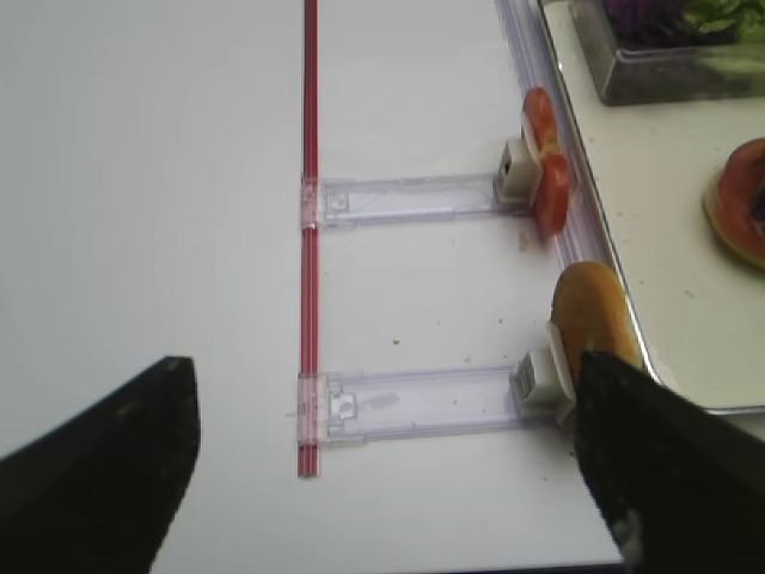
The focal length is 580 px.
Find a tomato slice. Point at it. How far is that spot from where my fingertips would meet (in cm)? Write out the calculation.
Where the fingertips would meet: pixel (389, 394), depth: about 12.1 cm
Tomato slice: pixel (551, 206), depth: about 33.4 cm
Ahead = object depth - fingertip depth = 33.4 - 12.1 = 21.3 cm
Right of the fingertips: about 9.4 cm
Down from the fingertips: about -5.8 cm
Distance = sqrt(ahead^2 + right^2 + down^2) = sqrt(21.3^2 + 9.4^2 + (-5.8)^2) = 24.0 cm
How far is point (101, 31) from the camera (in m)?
0.487
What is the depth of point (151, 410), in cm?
9.8
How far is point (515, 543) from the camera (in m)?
0.293
